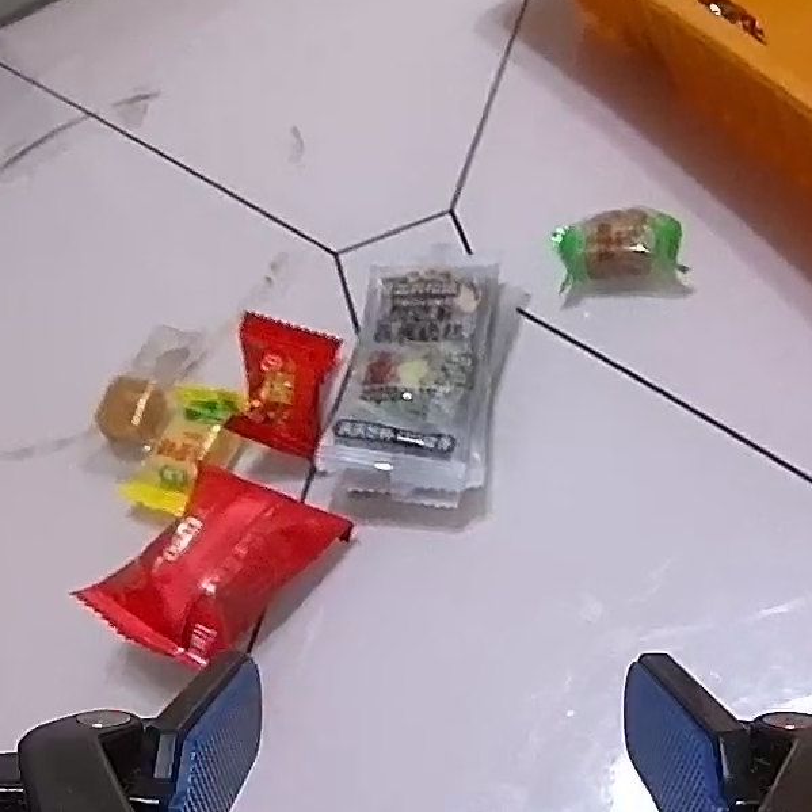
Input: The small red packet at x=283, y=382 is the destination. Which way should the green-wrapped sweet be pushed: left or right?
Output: Left
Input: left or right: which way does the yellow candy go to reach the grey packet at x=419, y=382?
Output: Right
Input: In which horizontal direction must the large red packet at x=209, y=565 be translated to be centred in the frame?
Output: Right
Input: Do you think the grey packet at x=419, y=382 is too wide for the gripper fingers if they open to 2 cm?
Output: Yes
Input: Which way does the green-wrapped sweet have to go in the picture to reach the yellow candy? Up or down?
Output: Down
